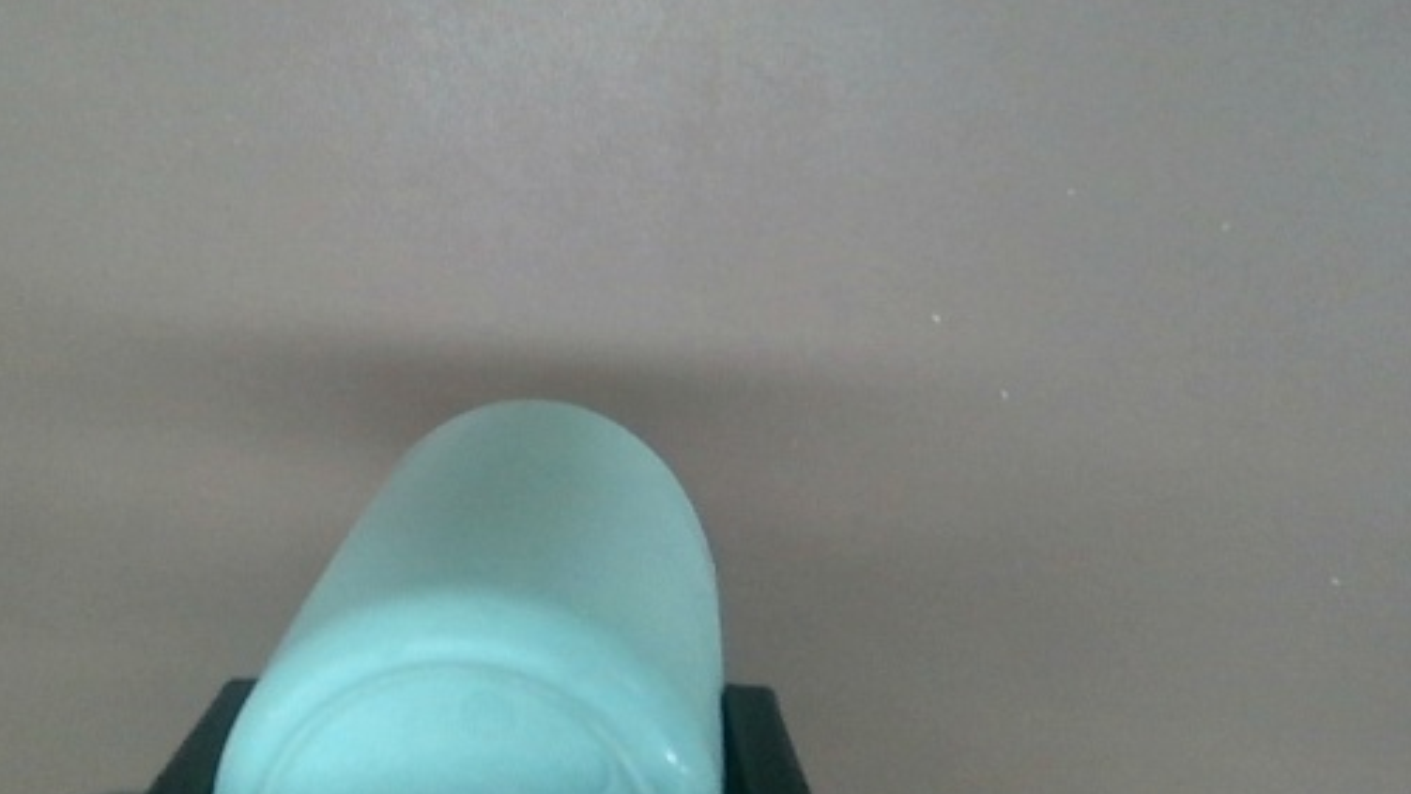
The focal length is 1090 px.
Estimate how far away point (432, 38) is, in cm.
32.2
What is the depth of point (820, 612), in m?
0.342
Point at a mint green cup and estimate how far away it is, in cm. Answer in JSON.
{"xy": [468, 786], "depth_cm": 11.7}
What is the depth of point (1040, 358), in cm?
33.2
